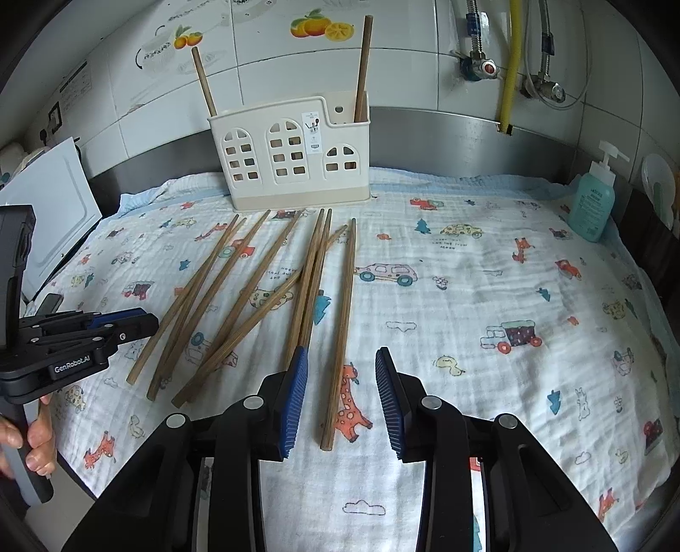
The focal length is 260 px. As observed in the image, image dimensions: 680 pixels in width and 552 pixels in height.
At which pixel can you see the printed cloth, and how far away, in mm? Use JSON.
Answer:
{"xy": [468, 297], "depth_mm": 200}

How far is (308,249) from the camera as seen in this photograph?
24.3cm

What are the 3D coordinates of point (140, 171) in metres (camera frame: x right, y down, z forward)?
(-0.444, -0.261, 0.413)

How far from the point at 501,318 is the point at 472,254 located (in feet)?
0.269

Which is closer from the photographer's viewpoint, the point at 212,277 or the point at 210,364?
the point at 210,364

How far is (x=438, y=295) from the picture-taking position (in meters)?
0.204

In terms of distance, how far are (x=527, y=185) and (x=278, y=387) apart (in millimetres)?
509

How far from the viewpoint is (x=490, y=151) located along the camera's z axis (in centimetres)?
34.9

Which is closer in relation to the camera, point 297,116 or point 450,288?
point 450,288

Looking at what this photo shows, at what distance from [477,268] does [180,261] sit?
0.319 m

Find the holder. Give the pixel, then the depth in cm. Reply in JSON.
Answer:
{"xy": [293, 166], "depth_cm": 28.5}

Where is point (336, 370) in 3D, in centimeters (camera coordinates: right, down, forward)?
(-0.2, 5.2, 16.1)

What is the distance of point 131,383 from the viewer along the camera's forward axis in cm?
15.6

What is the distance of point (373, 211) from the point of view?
0.307 metres

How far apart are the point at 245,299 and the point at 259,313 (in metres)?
0.027

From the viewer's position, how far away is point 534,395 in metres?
0.130

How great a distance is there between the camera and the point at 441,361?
16.3cm

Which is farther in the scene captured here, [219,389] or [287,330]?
[287,330]

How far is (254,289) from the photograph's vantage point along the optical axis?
22.2cm
